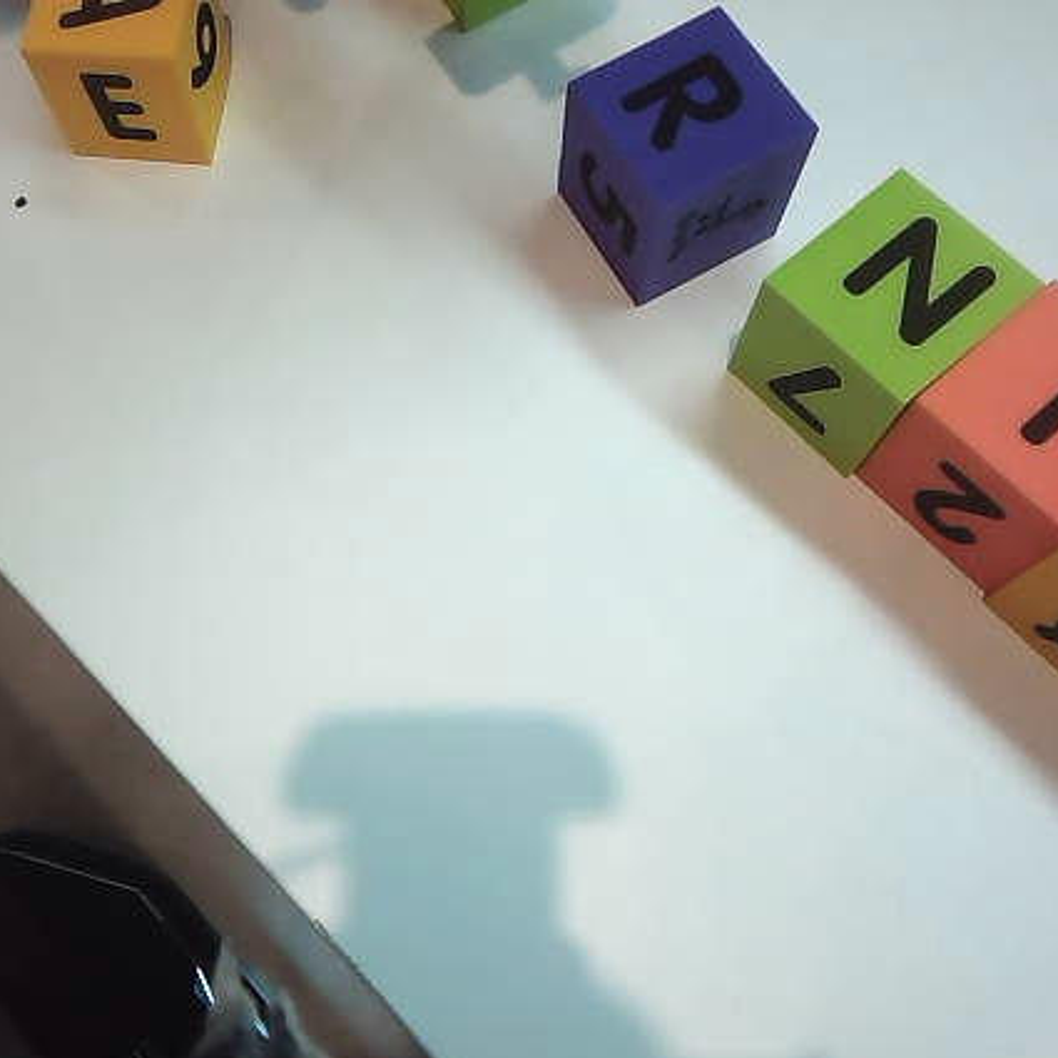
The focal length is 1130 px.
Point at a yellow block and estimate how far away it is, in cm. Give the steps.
Position in the image: (130, 73)
Endpoints: (36, 82), (227, 82)
Size in the image = 227 - 36 = 191 px
Physical size ≈ 6.4 cm
Distance from the camera = focal length * physical size / size in the image = 1130 * 6.4 / 191 = 37.9 cm
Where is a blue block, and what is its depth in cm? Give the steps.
Position in the image: (688, 138)
Endpoints: (573, 210), (791, 95)
Size in the image = sqrt((791 - 573)^2 + (210 - 95)^2) = 246 px
Physical size ≈ 7.1 cm
Distance from the camera = focal length * physical size / size in the image = 1130 * 7.1 / 246 = 32.6 cm
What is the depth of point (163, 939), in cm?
92.4
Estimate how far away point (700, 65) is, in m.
0.324
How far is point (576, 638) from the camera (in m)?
0.334
